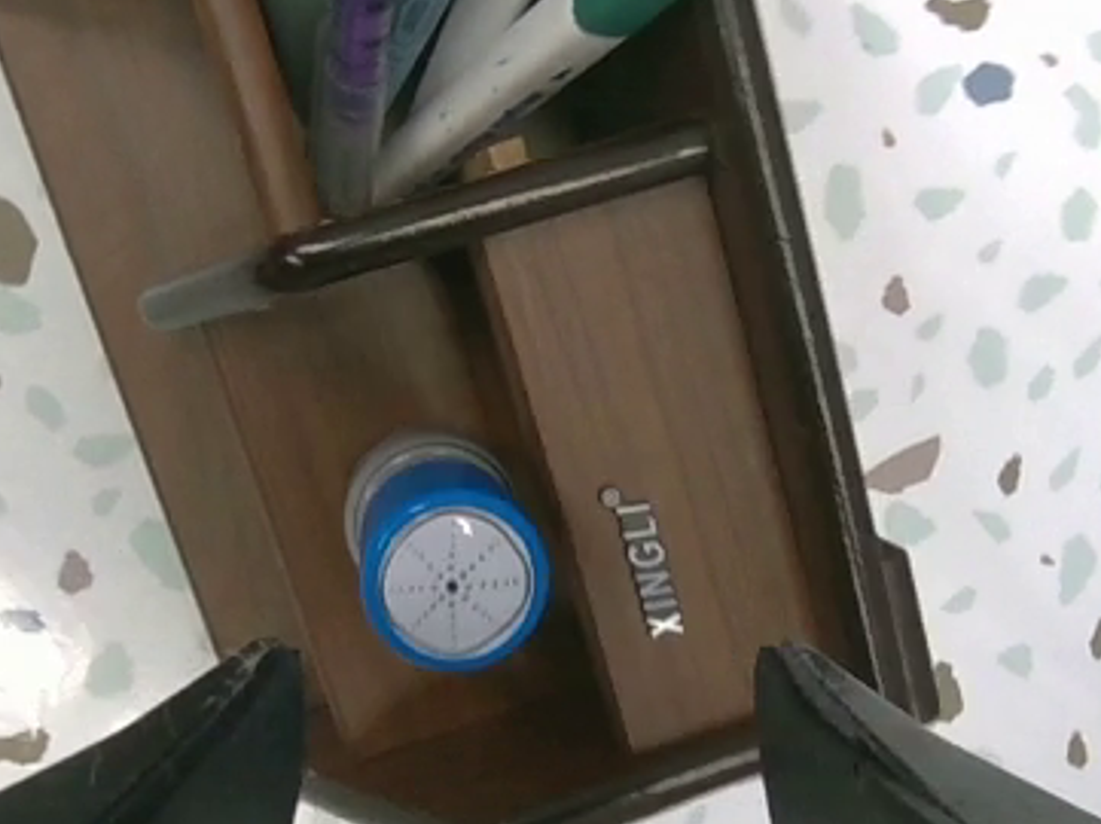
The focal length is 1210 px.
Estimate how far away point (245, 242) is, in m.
0.261
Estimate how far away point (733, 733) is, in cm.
21.2
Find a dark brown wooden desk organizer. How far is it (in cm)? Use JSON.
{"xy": [666, 379], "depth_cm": 20.0}
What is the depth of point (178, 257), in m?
0.259
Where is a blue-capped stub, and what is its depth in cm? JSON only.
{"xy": [446, 587], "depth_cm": 17.5}
